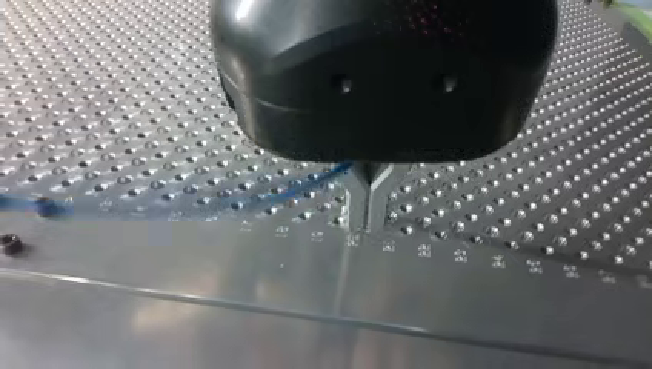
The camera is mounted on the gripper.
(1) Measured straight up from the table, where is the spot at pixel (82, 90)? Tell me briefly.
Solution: Measured up from the table, the spot at pixel (82, 90) is at 0.0 inches.
